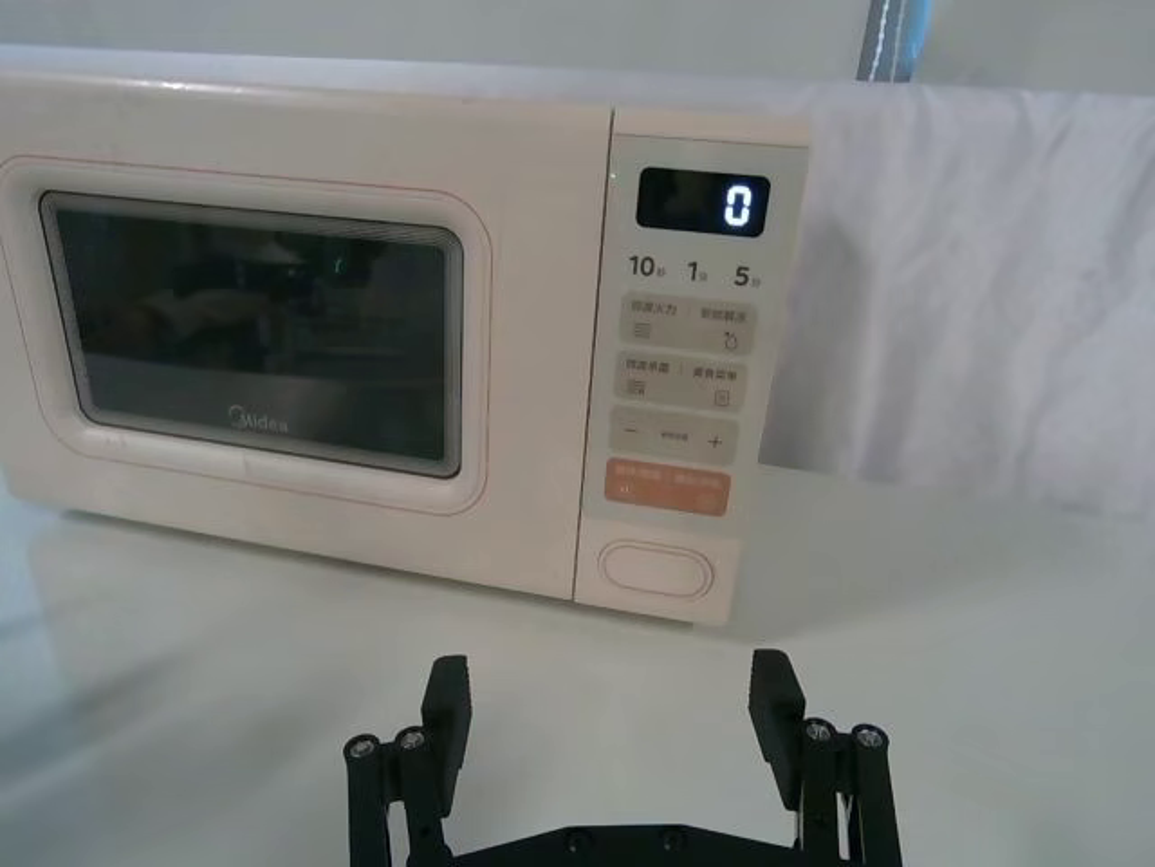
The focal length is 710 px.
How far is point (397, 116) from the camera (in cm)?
30.1
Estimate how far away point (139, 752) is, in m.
0.282
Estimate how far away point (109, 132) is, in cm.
32.4
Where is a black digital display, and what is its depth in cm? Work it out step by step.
Pixel: (679, 199)
Edge pixels: (639, 197), (767, 207)
Size in the image = sqrt((767 - 639)**2 + (207 - 197)**2) = 128 px
Physical size ~ 5.2 cm
Depth = focal length * physical size / size in the image = 710 * 5.2 / 128 = 28.8 cm
